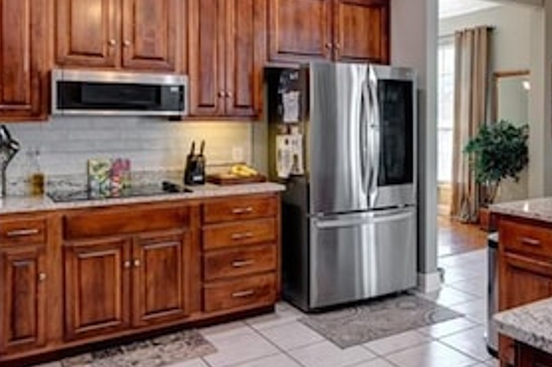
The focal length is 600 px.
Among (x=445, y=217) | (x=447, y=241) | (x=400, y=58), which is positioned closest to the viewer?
(x=400, y=58)

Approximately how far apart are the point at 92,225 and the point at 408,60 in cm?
265

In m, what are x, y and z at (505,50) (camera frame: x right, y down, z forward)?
(3.14, -1.83, 7.69)

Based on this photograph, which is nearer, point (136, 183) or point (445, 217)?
point (136, 183)

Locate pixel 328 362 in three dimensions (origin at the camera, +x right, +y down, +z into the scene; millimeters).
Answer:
(323, 1030, 3505)

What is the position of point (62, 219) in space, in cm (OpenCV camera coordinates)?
(-116, 20, 375)

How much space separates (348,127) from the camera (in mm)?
4267

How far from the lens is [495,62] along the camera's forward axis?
25.8ft

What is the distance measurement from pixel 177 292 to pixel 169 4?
6.29 feet

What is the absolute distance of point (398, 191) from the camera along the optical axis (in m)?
4.52

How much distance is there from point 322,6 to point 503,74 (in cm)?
404

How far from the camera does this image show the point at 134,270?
13.0ft

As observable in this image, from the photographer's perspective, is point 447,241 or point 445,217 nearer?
point 447,241

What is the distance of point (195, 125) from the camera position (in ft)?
15.3

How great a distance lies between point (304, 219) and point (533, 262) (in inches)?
71.7

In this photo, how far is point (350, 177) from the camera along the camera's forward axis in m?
4.31

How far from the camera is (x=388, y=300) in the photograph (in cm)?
458

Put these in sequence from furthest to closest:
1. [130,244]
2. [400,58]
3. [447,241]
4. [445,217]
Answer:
1. [445,217]
2. [447,241]
3. [400,58]
4. [130,244]

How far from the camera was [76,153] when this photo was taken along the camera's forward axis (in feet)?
14.4

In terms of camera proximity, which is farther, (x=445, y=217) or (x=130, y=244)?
(x=445, y=217)

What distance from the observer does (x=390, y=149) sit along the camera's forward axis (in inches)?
178

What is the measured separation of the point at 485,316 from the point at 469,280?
104 cm

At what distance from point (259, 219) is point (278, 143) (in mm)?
617
